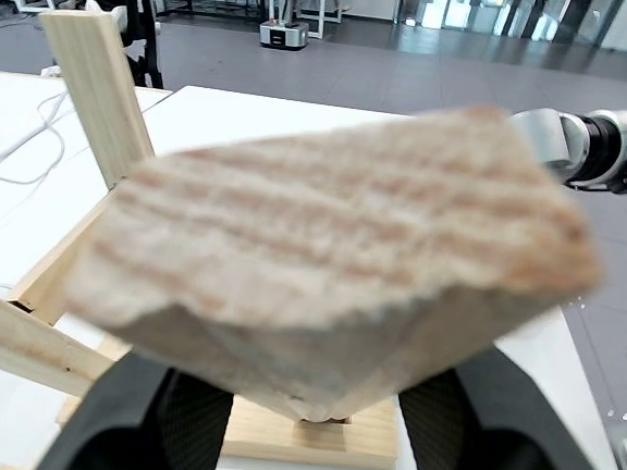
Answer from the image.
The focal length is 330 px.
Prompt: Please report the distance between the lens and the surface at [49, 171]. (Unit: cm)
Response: ~50.2 cm.

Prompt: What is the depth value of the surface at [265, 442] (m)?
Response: ~0.212 m.

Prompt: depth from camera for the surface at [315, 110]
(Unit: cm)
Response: ~72.2 cm.

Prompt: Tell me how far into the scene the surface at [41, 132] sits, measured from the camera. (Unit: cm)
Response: ~59.6 cm.

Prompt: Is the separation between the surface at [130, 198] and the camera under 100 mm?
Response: Yes.

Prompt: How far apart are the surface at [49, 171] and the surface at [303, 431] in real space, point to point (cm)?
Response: ~53.2 cm.

